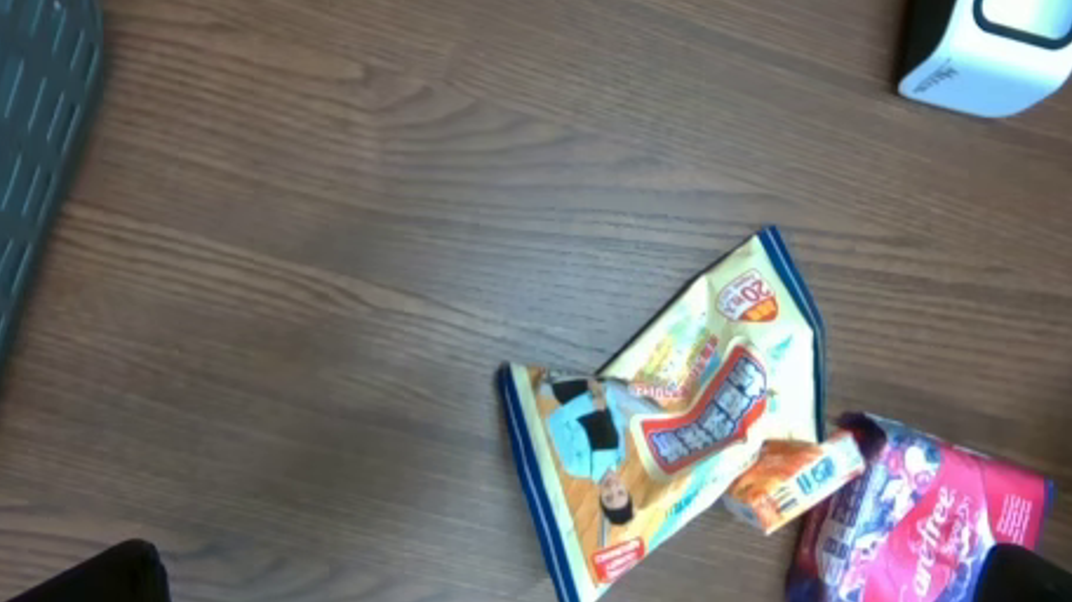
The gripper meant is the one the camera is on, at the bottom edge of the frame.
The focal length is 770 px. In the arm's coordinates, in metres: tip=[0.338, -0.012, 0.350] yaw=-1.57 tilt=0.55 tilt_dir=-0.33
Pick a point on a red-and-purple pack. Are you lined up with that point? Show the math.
Red-and-purple pack: pixel (908, 530)
Going straight down, the gripper lands at: (435, 407)
Error right in the picture ≈ 0.267 m
Error up in the picture ≈ -0.068 m
Picture right, in the arm's axes = (cos(yaw), sin(yaw)) = (cos(-1.57), sin(-1.57)) = (0.001, -1.000)
Picture up, in the arm's axes = (-sin(yaw), cos(yaw)) = (1.000, 0.001)
Move = error right × picture right + error up × picture up = 0.267 × (0.001, -1.000) + (-0.068) × (1.000, 0.001) = (-0.068, -0.267) m
Goal = tip + move = (0.338, -0.012) + (-0.068, -0.267) = (0.270, -0.279) m
Length of the move = √((-0.068)² + (-0.267)²) = 0.276 m
Lined up (within 0.02 m)? 0.276 ≥ 0.02, so no
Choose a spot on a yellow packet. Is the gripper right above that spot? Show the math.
Yellow packet: pixel (635, 436)
Going straight down, the gripper lands at: (435, 407)
Error right in the picture ≈ 0.107 m
Error up in the picture ≈ -0.013 m
Picture right, in the arm's axes = (cos(yaw), sin(yaw)) = (cos(-1.57), sin(-1.57)) = (0.001, -1.000)
Picture up, in the arm's axes = (-sin(yaw), cos(yaw)) = (1.000, 0.001)
Move = error right × picture right + error up × picture up = 0.107 × (0.001, -1.000) + (-0.013) × (1.000, 0.001) = (-0.013, -0.107) m
Goal = tip + move = (0.338, -0.012) + (-0.013, -0.107) = (0.325, -0.119) m
Length of the move = √((-0.013)² + (-0.107)²) = 0.108 m
Lined up (within 0.02 m)? 0.108 ≥ 0.02, so no
